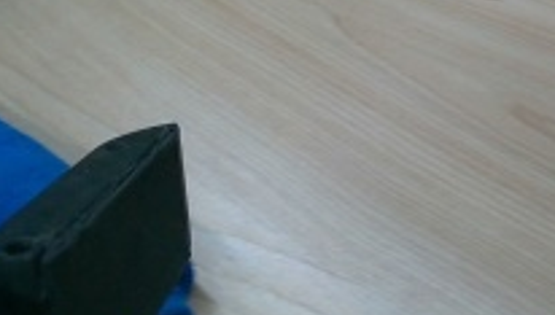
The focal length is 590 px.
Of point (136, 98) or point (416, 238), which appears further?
point (136, 98)

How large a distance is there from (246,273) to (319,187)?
39mm

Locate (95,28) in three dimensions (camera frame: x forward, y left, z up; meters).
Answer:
(0.285, 0.082, 0.060)

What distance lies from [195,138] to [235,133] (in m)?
0.016

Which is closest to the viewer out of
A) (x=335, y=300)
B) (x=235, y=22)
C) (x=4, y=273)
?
(x=4, y=273)

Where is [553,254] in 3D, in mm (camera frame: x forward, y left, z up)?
(184, -91, -33)

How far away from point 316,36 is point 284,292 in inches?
4.54

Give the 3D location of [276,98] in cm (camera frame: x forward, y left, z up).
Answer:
(24.2, 0.0, 2.4)

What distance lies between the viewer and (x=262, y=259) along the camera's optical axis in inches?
8.06

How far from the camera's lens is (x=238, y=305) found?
198 mm

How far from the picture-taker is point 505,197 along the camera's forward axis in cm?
19.8

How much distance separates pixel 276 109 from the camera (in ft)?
0.784

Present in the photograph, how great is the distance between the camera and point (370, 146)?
0.221 m

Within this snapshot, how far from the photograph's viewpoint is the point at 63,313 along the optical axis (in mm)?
67

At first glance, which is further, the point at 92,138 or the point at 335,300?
the point at 92,138

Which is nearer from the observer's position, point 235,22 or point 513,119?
point 513,119

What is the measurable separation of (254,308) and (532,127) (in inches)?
4.71

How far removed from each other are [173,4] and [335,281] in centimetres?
15.9

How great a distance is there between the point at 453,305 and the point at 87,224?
142mm

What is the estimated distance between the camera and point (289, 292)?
0.647 ft

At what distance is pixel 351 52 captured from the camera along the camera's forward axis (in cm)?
24.8

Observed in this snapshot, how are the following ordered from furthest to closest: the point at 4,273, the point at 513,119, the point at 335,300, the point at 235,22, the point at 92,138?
the point at 235,22 → the point at 92,138 → the point at 513,119 → the point at 335,300 → the point at 4,273

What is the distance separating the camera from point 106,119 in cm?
25.3
